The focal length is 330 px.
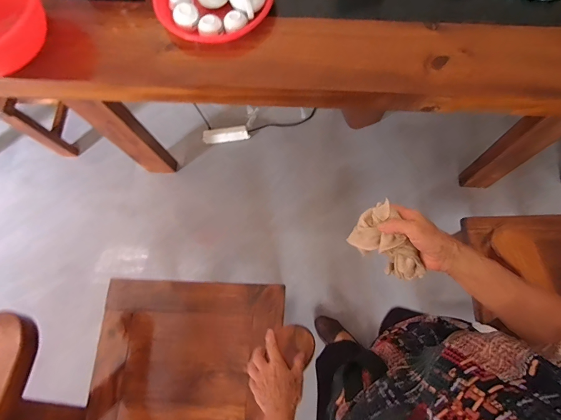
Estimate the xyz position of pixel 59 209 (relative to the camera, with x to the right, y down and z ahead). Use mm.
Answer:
(-1027, -1, 1677)

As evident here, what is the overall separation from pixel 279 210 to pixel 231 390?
70.3 centimetres

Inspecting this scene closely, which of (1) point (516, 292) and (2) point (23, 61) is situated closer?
(1) point (516, 292)

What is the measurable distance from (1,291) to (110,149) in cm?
70.5

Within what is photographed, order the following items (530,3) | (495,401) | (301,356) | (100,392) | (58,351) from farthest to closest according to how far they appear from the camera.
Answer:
(58,351) → (100,392) → (530,3) → (301,356) → (495,401)

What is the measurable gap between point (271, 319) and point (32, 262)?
50.45 inches

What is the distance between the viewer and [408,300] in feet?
4.05

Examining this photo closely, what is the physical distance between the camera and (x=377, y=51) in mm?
674

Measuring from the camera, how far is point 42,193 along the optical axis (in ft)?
5.37

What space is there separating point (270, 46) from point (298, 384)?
0.65m

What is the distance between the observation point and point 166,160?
1.35 meters

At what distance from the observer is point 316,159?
1.42 meters

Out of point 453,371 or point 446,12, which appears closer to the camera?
point 453,371

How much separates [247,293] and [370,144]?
861 millimetres

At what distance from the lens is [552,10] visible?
69.1 cm

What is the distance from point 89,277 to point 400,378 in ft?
5.75

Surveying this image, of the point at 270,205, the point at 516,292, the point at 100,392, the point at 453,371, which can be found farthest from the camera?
the point at 270,205

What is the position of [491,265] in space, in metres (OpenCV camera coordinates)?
(0.261, 0.068, 0.386)

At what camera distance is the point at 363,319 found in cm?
127.7

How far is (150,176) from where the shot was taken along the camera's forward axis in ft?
5.17

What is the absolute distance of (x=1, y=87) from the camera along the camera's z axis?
78.6cm

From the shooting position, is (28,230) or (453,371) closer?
(453,371)

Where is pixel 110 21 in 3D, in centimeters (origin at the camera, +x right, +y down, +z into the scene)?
(-41.2, -46.5, 86.4)
